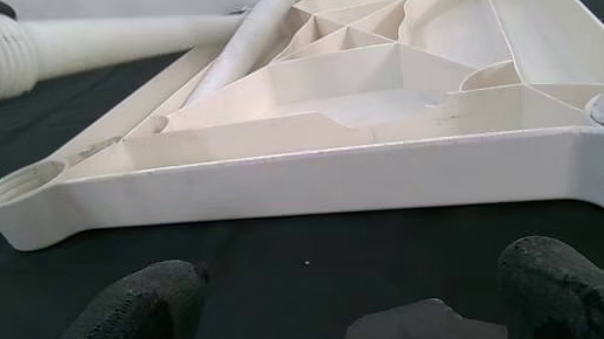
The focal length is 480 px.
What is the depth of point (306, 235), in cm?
21.9
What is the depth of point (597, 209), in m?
0.180
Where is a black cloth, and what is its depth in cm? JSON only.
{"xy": [294, 278], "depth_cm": 19.9}
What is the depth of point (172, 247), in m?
0.234
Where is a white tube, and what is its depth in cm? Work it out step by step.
Pixel: (256, 40)
Edges: (242, 25), (270, 45)
Size in pixels = sqrt((270 - 242)^2 + (45 - 25)^2) = 34 px
Real size ≈ 2.9 cm
Depth = focal length * real size / size in pixels = 480 * 2.9 / 34 = 40.9 cm
